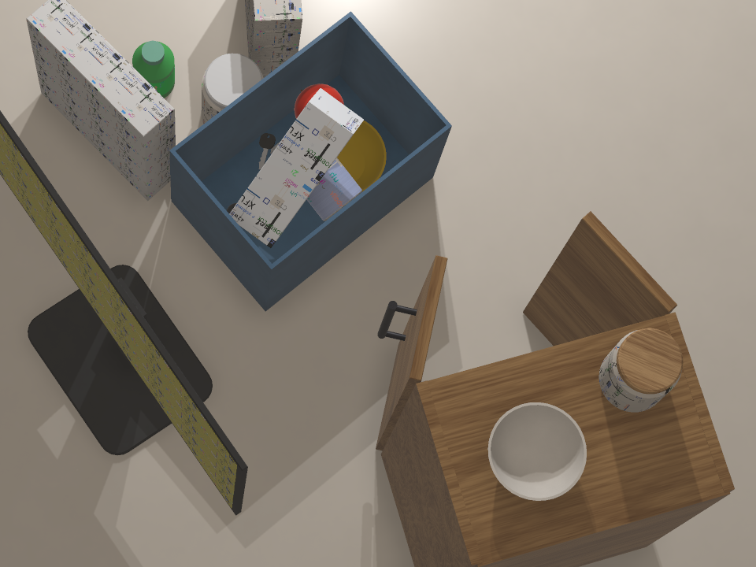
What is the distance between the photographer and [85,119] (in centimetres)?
279.4

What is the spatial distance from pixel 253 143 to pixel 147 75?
0.177 metres

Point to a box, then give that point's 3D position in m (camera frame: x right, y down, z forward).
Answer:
[295,167], at (-0.105, -0.148, 2.696)

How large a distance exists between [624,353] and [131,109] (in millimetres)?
718

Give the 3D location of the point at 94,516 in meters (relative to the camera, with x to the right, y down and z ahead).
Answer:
(-0.369, 0.303, 2.756)

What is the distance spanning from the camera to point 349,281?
286.5cm

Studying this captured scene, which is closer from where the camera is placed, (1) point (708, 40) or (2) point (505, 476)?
(2) point (505, 476)

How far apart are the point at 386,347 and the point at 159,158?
1.308 ft

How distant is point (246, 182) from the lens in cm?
288.4

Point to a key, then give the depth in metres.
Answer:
(266, 146), 2.802 metres

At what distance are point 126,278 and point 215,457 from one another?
1.470 ft

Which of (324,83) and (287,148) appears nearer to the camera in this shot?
(287,148)

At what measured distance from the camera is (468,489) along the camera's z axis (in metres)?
2.343

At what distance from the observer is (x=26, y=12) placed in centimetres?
292.2

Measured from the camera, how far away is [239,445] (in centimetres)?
279.5

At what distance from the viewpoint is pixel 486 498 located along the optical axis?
2342mm

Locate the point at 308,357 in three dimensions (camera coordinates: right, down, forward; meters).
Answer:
(-0.093, 0.099, 2.833)

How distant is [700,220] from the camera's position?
293.0 centimetres

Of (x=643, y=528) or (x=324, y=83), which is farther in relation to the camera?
(x=324, y=83)
